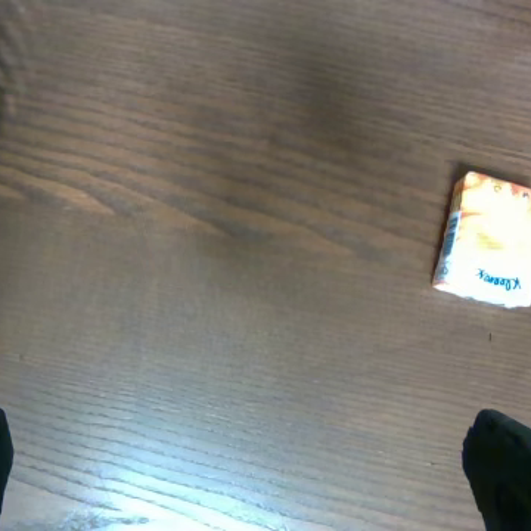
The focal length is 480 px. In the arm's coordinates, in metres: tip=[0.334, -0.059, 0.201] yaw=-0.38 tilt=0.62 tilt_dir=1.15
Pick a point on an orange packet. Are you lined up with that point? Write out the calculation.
Orange packet: at (493, 239)
Where the gripper would land if lowered straight down: (222, 375)
Offset right in the image: about 0.165 m
Offset up in the image: about 0.085 m
Image right, in the arm's axes = (cos(yaw), sin(yaw)) = (cos(-0.38), sin(-0.38)) = (0.929, -0.371)
Image up, in the arm's axes = (-sin(yaw), cos(yaw)) = (0.371, 0.929)
Move = offset right * image right + offset up * image up = 0.165 * (0.929, -0.371) + 0.085 * (0.371, 0.929) = (0.185, 0.018) m
Target = tip + move = (0.334, -0.059) + (0.185, 0.018) = (0.519, -0.041) m
Distance to move = sqrt(0.185^2 + 0.018^2) = 0.186 m
Lined up (within 0.02 m)? 0.186 >= 0.02, so no
